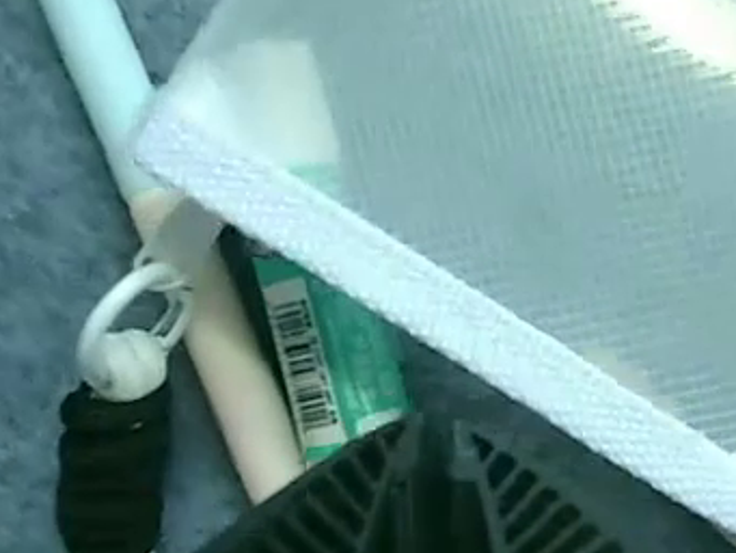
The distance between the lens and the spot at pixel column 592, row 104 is 17 cm.
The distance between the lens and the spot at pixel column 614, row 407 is 13 cm.
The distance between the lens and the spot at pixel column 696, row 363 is 17 cm.
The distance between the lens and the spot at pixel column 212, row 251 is 18 cm.
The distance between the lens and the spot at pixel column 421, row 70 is 17 cm.
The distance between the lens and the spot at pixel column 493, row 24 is 17 cm.
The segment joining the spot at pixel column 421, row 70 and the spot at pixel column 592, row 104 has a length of 3 cm.
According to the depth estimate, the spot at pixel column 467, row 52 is 17 cm from the camera.
